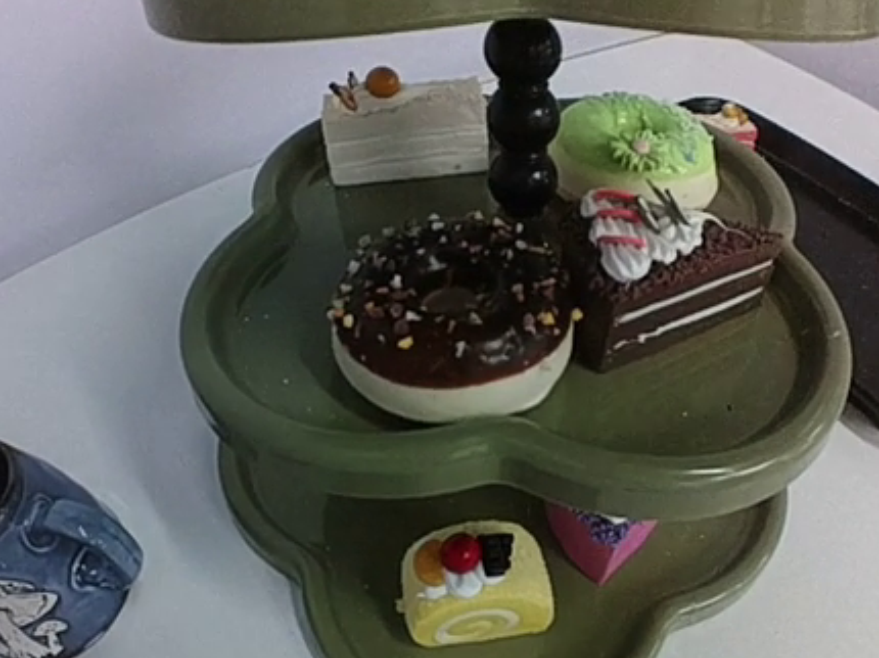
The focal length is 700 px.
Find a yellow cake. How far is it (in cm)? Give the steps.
Pixel: (479, 587)
Opposite edges: (403, 593), (546, 571)
Size in pixels = sqrt((546 - 403)**2 + (593 - 571)**2) = 145 px
Real size ~ 5.6 cm
Distance = focal length * real size / size in pixels = 700 * 5.6 / 145 = 27.0 cm
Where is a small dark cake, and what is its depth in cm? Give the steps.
Pixel: (450, 311)
Opposite edges: (330, 318), (571, 318)
Size in pixels = 571 - 330 = 241 px
Real size ~ 6.5 cm
Distance = focal length * real size / size in pixels = 700 * 6.5 / 241 = 18.9 cm
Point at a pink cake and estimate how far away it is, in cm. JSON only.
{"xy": [595, 542], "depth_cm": 28.2}
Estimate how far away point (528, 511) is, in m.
0.321
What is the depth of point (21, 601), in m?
0.254
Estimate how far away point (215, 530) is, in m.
0.328
